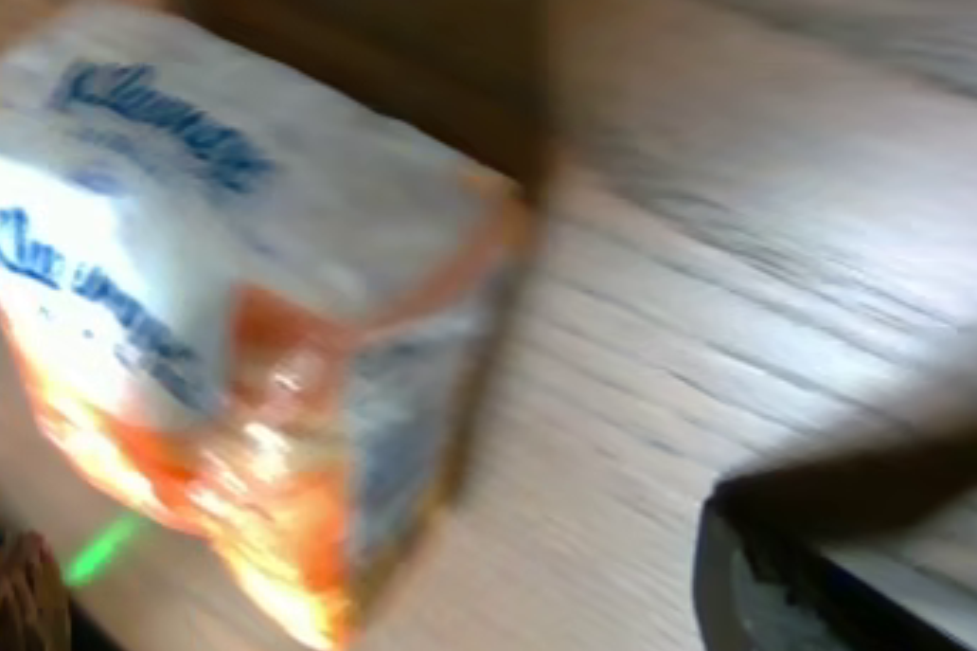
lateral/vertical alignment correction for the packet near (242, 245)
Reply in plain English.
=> Go 1 cm to the left and 4 cm up.
